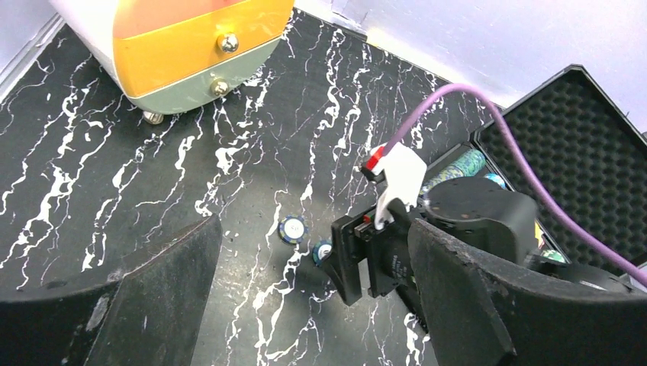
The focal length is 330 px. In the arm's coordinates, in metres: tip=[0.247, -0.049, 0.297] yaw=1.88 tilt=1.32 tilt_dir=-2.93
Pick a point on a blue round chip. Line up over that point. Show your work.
Blue round chip: at (293, 229)
Going straight down, the gripper lands at: (227, 292)
Error right in the picture ≈ 0.077 m
Error up in the picture ≈ 0.084 m
Picture right, in the arm's axes = (cos(yaw), sin(yaw)) = (cos(1.88), sin(1.88)) = (-0.304, 0.953)
Picture up, in the arm's axes = (-sin(yaw), cos(yaw)) = (-0.953, -0.304)
Move = error right * picture right + error up * picture up = 0.077 * (-0.304, 0.953) + 0.084 * (-0.953, -0.304) = (-0.103, 0.048) m
Target = tip + move = (0.247, -0.049) + (-0.103, 0.048) = (0.144, -0.001) m
Distance to move = sqrt((-0.103)^2 + 0.048^2) = 0.114 m
Lined up already (within 0.02 m)? 0.114 >= 0.02, so no
